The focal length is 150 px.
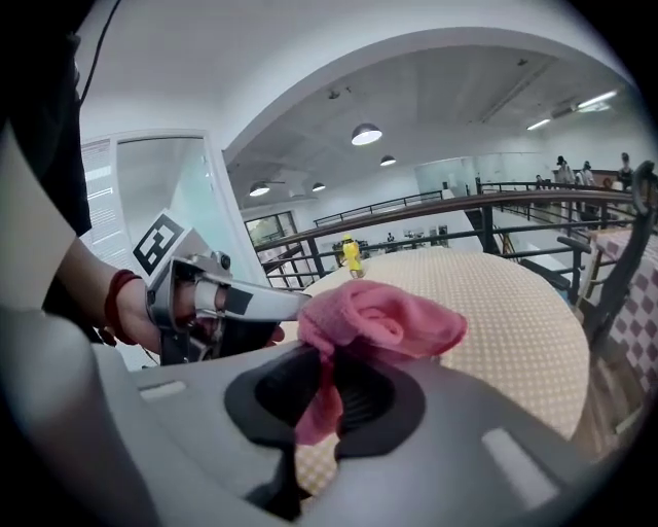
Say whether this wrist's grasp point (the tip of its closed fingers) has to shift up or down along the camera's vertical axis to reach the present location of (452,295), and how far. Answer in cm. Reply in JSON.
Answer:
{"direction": "down", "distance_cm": 6.0}

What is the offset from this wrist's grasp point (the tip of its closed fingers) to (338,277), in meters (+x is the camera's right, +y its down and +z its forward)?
(0.055, 0.037, 0.749)

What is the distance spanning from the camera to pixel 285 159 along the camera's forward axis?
15.263ft

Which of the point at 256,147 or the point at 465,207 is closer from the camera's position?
the point at 465,207

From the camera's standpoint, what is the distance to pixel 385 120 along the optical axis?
12.590ft

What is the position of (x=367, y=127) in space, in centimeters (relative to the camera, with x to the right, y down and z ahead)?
(62.9, -225.3, 208.9)

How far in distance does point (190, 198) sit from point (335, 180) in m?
6.20

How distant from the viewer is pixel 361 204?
7.03m

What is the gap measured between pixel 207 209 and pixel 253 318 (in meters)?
2.14

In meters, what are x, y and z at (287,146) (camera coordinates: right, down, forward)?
(-1.324, -3.553, 4.082)

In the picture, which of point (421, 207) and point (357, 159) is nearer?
point (421, 207)

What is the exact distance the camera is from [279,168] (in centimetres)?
492.7

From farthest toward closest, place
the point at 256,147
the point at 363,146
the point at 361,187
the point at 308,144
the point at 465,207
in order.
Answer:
1. the point at 361,187
2. the point at 363,146
3. the point at 308,144
4. the point at 256,147
5. the point at 465,207

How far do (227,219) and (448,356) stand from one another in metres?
2.01

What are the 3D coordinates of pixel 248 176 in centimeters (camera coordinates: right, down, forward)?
(-268.9, -278.8, 438.8)

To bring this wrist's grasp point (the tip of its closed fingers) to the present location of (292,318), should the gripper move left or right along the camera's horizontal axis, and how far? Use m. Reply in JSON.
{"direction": "left", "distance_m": 0.028}

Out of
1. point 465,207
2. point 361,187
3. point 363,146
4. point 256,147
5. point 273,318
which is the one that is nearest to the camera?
point 273,318

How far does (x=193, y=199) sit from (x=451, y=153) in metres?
8.54

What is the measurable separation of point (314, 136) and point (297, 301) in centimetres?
548.5

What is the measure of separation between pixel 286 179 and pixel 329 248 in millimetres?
4944

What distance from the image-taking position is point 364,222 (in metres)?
1.16

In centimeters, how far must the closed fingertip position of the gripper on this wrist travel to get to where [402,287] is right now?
55.8

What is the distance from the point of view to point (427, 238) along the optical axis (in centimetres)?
100.0

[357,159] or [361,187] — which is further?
[361,187]

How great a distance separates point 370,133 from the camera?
218.4cm

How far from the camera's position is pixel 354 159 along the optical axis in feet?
18.61

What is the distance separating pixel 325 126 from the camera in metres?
3.66
